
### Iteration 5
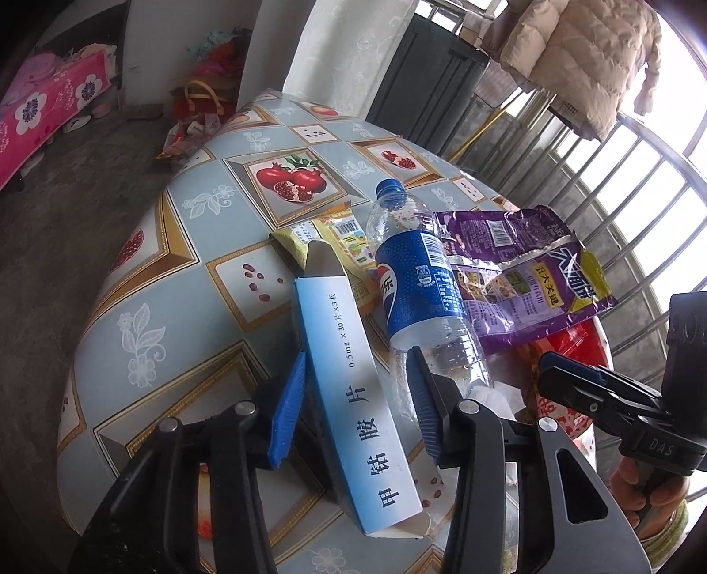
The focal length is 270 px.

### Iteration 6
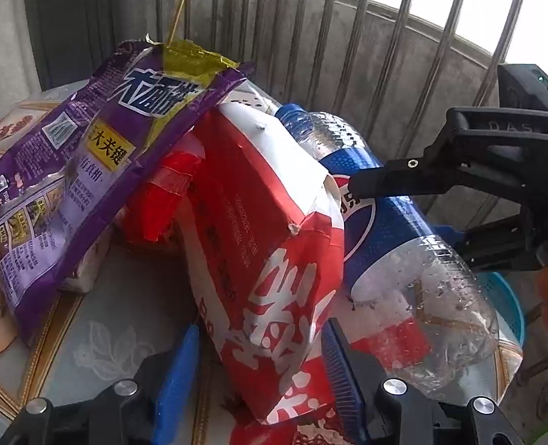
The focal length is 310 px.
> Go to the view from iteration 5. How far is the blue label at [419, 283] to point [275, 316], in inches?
4.2 inches
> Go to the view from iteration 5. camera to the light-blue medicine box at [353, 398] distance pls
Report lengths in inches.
4.3 inches
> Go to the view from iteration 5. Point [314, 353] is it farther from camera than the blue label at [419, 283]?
no
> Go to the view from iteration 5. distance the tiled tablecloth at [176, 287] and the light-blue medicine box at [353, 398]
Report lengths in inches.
6.1 inches
